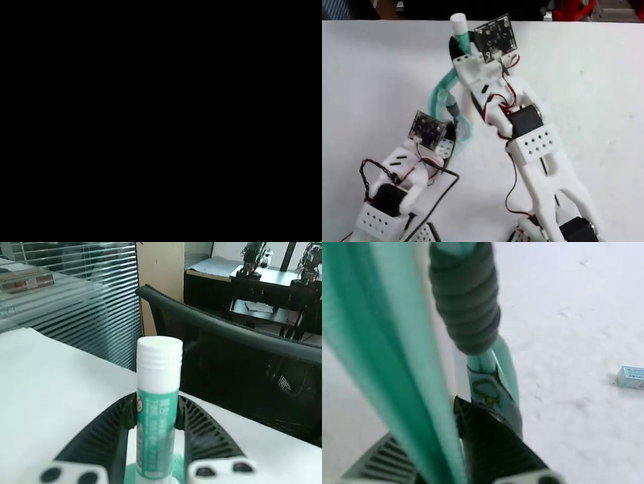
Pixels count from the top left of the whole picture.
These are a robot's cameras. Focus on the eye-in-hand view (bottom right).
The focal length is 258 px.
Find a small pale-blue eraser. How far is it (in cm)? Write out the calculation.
Location: (634, 377)
Edges: (632, 388), (635, 367)
Span in the image = sqrt((635 - 632)**2 + (388 - 367)**2) = 21 px
Real span ~ 2.2 cm
Distance from the camera = focal length * real span / span in the image = 258 * 2.2 / 21 = 27.0 cm
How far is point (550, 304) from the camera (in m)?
0.35
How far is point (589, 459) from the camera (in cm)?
22.4
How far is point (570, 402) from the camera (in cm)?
26.0
